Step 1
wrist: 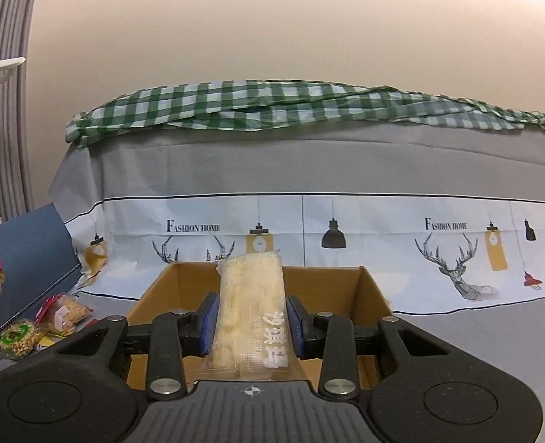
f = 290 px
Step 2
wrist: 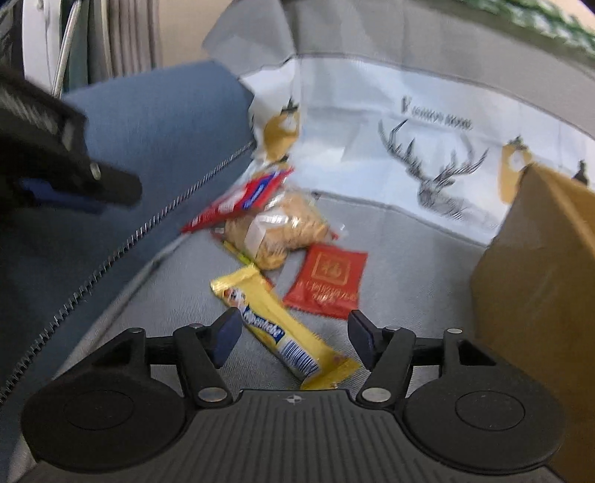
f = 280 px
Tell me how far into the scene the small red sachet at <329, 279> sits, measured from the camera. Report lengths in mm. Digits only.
216

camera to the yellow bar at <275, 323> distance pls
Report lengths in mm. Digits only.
175

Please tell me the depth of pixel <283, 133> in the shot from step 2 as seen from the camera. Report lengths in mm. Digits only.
407

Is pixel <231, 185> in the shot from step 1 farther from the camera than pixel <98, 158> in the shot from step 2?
yes

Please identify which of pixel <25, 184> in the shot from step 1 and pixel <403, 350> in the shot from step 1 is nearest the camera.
pixel <403, 350> in the shot from step 1

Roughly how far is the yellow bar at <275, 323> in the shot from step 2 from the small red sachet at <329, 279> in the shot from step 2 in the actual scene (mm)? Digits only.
63

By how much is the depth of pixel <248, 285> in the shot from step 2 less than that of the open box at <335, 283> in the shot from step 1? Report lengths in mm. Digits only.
199

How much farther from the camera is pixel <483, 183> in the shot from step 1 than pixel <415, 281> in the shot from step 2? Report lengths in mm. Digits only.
426

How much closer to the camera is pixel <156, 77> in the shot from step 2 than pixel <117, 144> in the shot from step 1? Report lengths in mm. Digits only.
394

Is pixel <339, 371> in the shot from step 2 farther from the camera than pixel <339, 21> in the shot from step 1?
no

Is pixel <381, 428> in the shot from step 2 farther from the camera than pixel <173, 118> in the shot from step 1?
no

